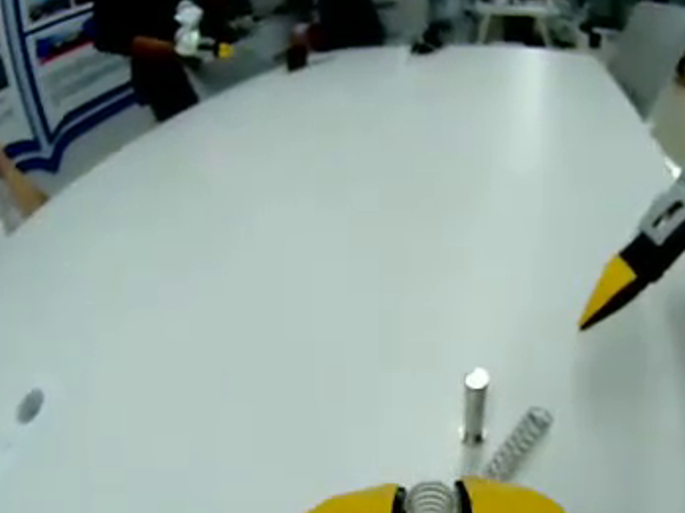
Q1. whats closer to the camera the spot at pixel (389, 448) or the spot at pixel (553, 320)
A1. The spot at pixel (389, 448), I think.

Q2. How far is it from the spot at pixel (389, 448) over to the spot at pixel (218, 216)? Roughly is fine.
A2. Approximately 38 centimeters.

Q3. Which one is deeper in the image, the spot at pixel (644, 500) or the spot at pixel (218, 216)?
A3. Farther: the spot at pixel (218, 216)

